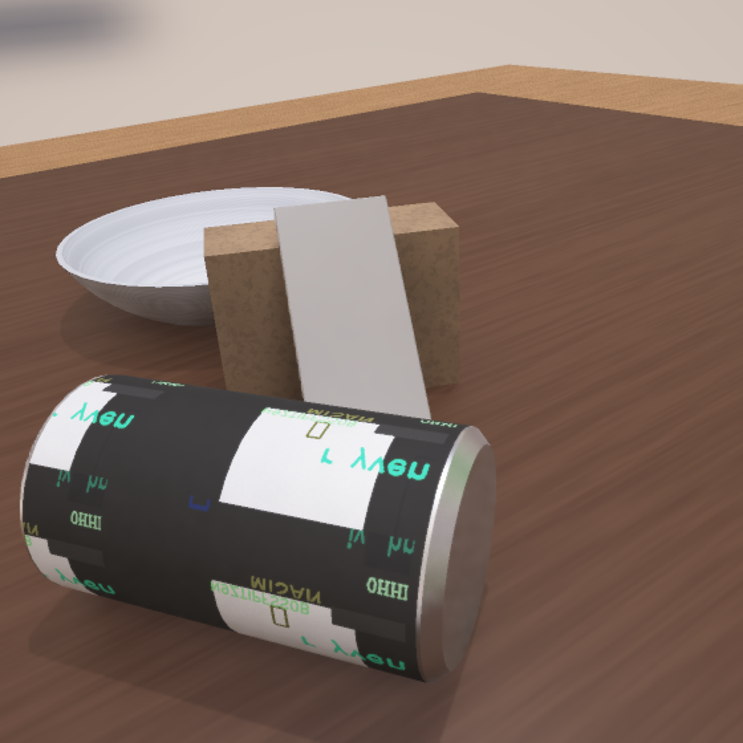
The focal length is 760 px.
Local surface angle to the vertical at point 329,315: 45 degrees
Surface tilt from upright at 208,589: 2 degrees
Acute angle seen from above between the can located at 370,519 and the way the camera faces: 68 degrees
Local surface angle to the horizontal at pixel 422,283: 90 degrees
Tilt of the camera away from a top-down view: 62 degrees
